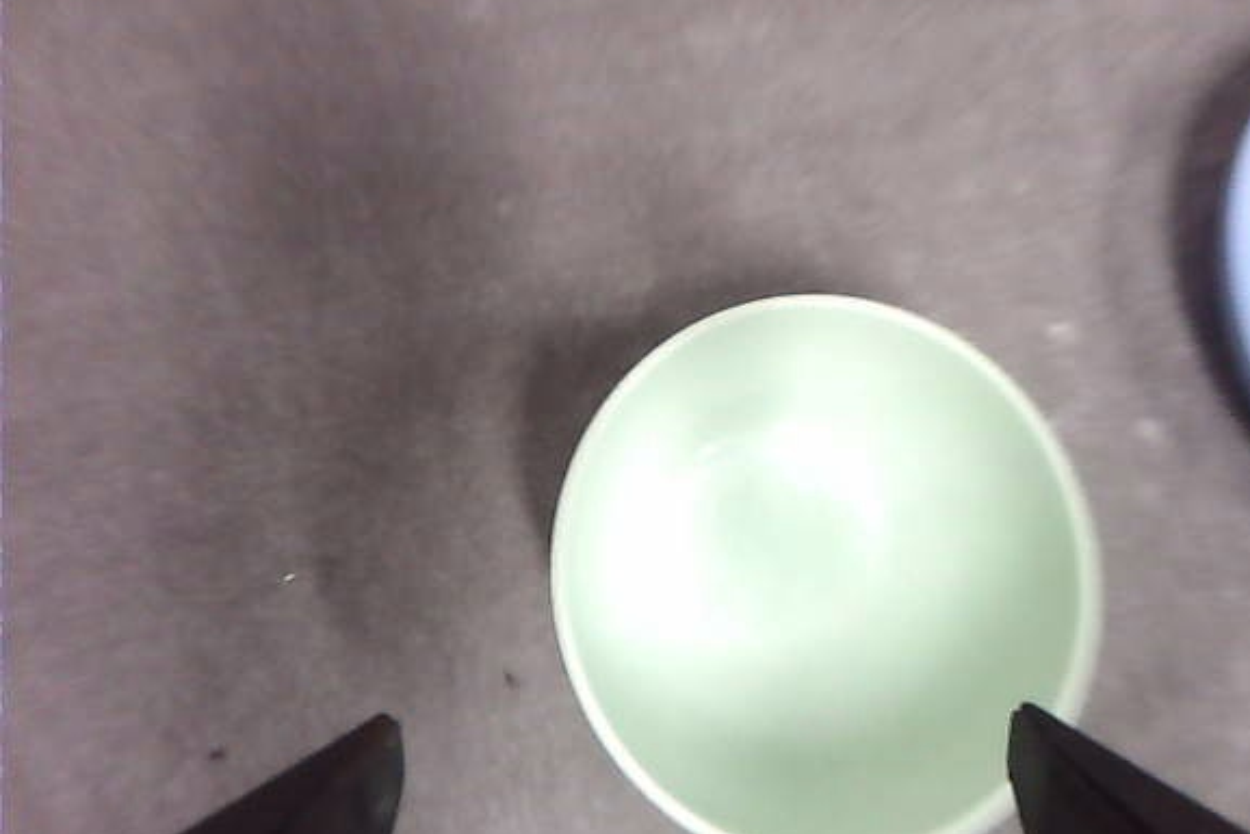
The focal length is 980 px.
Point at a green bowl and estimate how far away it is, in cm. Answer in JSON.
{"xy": [826, 549], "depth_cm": 28.7}
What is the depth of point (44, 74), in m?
0.26
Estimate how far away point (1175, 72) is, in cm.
34.8
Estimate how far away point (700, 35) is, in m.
0.31
